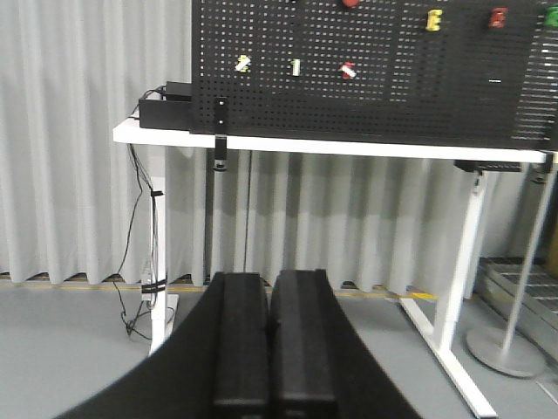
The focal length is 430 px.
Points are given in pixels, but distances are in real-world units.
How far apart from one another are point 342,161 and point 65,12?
1200 millimetres

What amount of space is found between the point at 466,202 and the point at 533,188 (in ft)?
2.903

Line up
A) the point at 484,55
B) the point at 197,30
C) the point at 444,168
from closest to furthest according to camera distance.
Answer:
the point at 197,30 < the point at 484,55 < the point at 444,168

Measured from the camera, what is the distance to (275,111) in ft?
3.474

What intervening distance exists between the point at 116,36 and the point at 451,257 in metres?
1.475

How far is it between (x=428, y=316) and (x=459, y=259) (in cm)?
50.6

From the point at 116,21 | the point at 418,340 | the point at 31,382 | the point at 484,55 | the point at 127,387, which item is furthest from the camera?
the point at 418,340

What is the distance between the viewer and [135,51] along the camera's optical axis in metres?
1.676

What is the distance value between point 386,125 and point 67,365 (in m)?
1.272

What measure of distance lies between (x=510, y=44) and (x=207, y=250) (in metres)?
1.365

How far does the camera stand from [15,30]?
1.607 meters

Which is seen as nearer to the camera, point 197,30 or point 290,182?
point 197,30

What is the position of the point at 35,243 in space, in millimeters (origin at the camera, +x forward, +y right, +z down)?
(1877, -1012, 231)

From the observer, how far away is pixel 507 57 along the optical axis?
1.077 meters

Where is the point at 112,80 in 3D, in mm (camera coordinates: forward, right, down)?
(1694, -611, -431)

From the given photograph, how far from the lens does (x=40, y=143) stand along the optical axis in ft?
5.558

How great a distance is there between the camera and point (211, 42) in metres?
0.997

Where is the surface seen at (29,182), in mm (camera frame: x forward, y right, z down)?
(1792, -991, -36)

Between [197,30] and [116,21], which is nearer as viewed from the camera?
[197,30]

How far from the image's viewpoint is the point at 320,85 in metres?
1.049

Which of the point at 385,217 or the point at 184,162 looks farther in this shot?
the point at 385,217

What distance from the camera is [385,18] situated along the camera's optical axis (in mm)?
1020

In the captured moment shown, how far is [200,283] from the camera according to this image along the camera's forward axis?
190.9 cm
